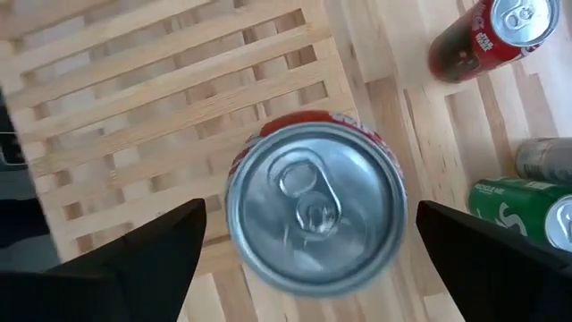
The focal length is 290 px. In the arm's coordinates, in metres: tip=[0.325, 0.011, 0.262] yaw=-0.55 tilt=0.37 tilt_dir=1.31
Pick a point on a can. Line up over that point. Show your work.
Can: at (313, 206)
Where the gripper would land: (319, 210)
Offset right in the image ~ -0.002 m
Offset up in the image ~ 0.005 m
Image right, in the arm's axes = (cos(yaw), sin(yaw)) = (cos(-0.55), sin(-0.55)) = (0.853, -0.523)
Image up, in the arm's axes = (-sin(yaw), cos(yaw)) = (0.523, 0.853)
Move = offset right * image right + offset up * image up = -0.002 * (0.853, -0.523) + 0.005 * (0.523, 0.853) = (0.001, 0.005) m
Goal = tip + move = (0.325, 0.011) + (0.001, 0.005) = (0.326, 0.016) m
Distance to move = sqrt(0.001**2 + 0.005**2) = 0.005 m
Lined up to begin with (within 0.02 m)? 0.005 < 0.02, so yes
